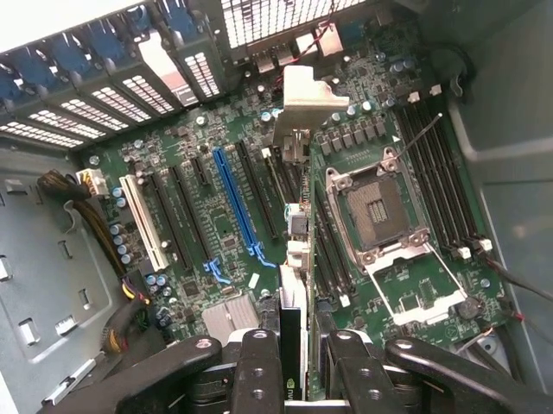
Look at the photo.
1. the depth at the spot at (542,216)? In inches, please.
9.7 in
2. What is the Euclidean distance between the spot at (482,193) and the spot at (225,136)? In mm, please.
235 mm
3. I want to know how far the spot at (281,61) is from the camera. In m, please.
0.286 m
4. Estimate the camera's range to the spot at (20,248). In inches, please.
8.0 in
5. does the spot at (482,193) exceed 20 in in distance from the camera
No
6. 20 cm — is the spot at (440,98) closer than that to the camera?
No
